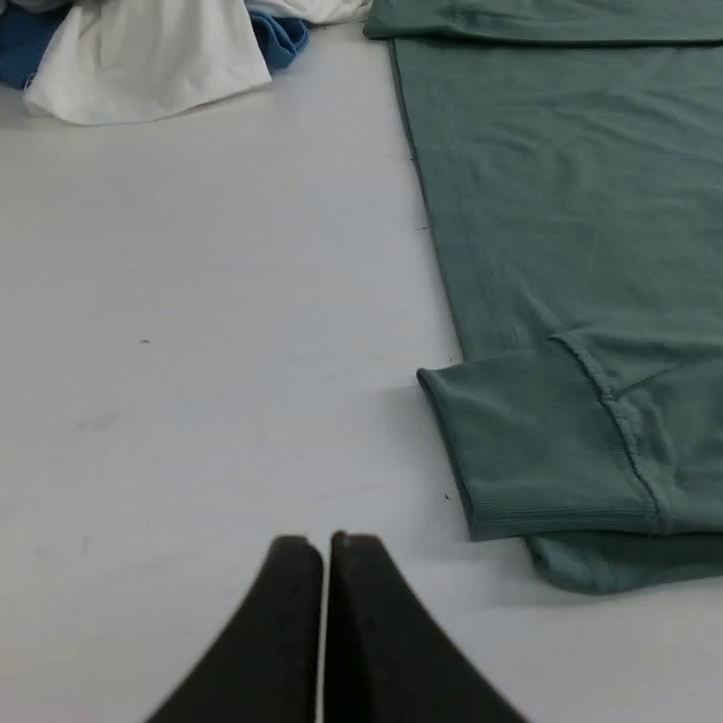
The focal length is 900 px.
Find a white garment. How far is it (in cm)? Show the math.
Position in the image: (144, 56)
Edges: (41, 62), (264, 62)
Apparent size = 264 − 41 = 223 px
Physical size ≈ 13.0 cm
Distance from the camera = focal length × physical size ÷ apparent size = 900 × 13.0 ÷ 223 = 52.5 cm
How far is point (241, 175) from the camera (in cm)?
47.4
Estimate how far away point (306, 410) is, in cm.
33.3
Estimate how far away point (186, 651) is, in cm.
25.9
